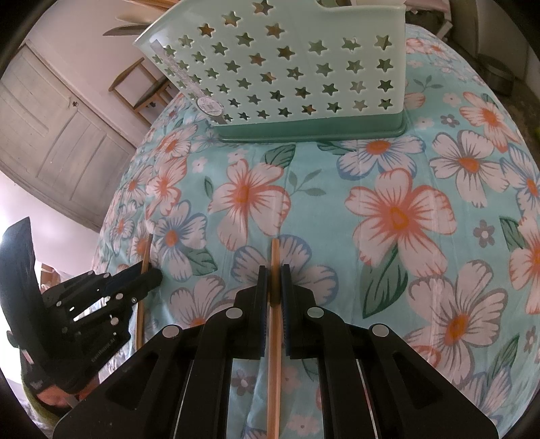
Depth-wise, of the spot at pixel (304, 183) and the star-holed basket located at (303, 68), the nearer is the star-holed basket located at (303, 68).
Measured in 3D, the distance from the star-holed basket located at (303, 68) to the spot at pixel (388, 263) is 12.3 centimetres.
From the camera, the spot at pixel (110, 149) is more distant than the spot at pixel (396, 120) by 116.5 centimetres.
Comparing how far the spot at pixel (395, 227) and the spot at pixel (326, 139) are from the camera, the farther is the spot at pixel (326, 139).
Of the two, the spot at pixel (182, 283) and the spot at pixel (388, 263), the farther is the spot at pixel (182, 283).
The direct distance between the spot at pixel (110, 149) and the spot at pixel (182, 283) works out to 189.5 centimetres.
